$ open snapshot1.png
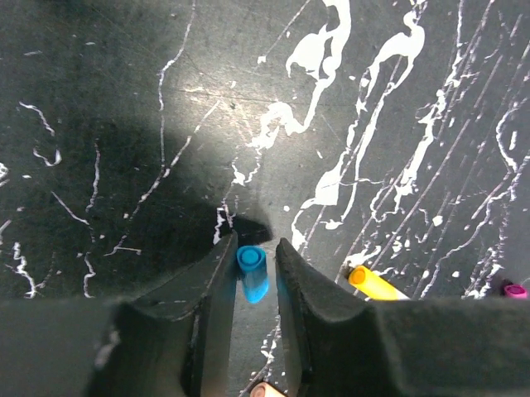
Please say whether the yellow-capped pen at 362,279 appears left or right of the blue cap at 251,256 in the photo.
right
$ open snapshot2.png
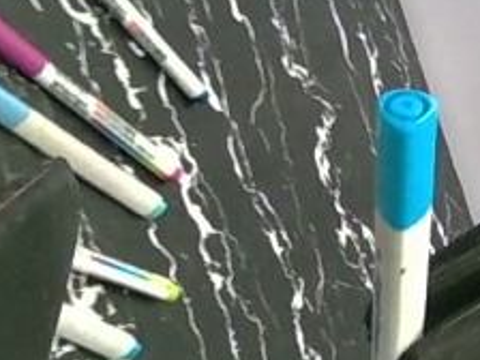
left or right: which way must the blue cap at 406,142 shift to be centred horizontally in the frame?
left
